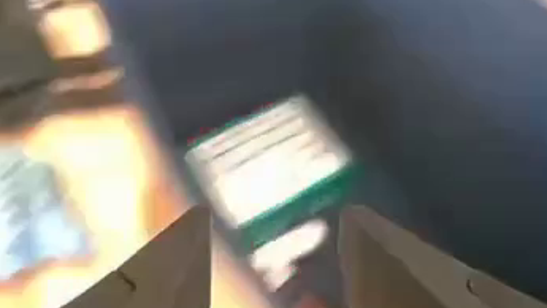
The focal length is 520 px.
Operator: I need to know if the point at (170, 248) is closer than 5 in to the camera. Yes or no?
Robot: Yes.
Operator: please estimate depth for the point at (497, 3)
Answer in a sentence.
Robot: Measured from the camera, the point at (497, 3) is 15.8 in away.
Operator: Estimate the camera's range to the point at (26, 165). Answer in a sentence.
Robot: The range from the camera to the point at (26, 165) is 18.7 in.
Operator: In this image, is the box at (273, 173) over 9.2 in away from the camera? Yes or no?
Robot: Yes.
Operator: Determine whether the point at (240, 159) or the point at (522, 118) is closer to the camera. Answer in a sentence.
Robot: The point at (240, 159) and the point at (522, 118) differ in depth, and the closer of them is the point at (522, 118).
